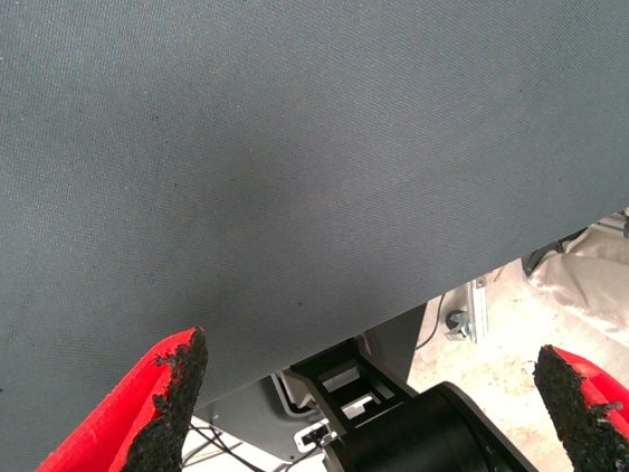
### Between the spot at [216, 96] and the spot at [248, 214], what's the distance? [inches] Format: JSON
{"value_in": 1.7}

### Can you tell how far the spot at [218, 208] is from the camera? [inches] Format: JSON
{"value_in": 6.6}

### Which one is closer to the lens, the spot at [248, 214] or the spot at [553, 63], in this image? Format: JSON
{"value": "spot at [248, 214]"}

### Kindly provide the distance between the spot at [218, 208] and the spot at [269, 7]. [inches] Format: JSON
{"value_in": 2.9}

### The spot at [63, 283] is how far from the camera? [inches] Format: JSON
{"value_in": 6.1}

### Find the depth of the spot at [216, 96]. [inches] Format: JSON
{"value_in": 6.1}

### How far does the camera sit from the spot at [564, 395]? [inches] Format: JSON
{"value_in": 3.2}

